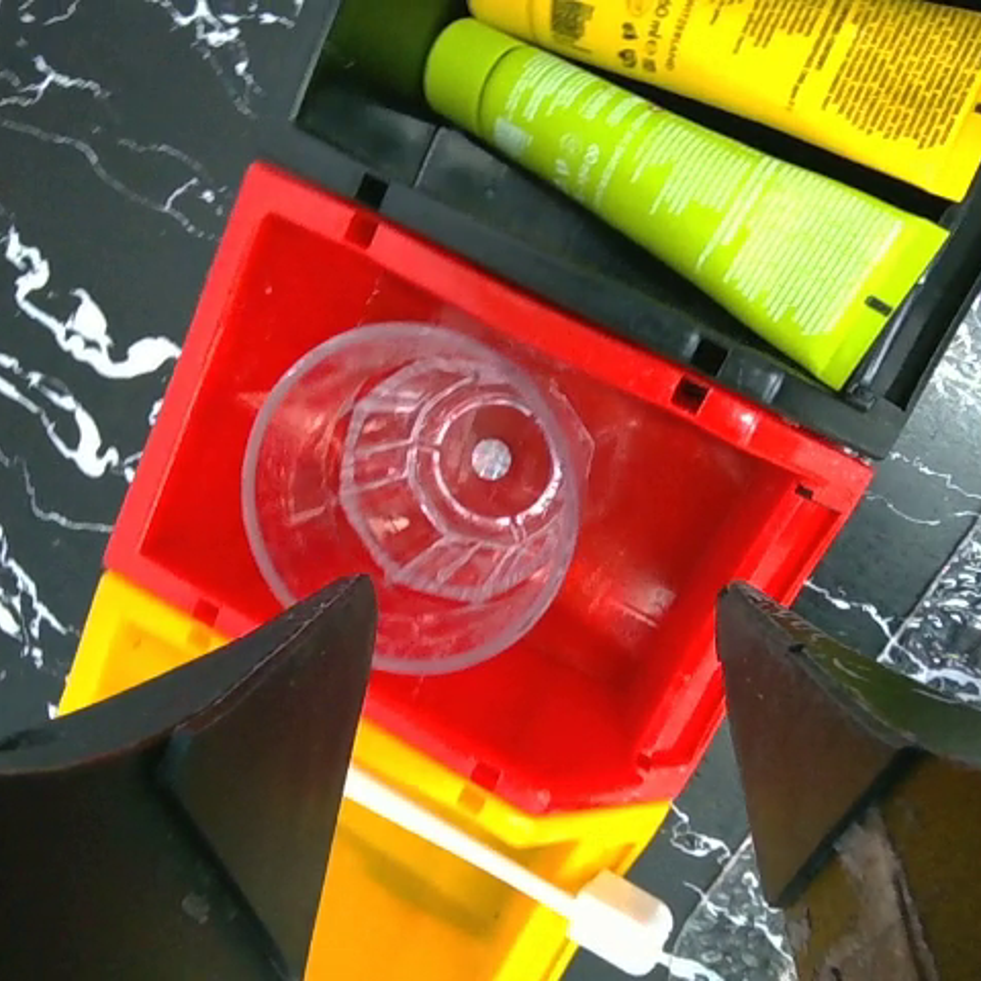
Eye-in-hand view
distance from camera to the stubby yellow toothpaste tube located at <902, 86> - 0.20 metres
the light green toothpaste tube located at <806, 256> along-axis offset from the jaw tips - 0.10 metres
L/R of the stubby yellow toothpaste tube located at <902, 86> w.r.t. gripper - right
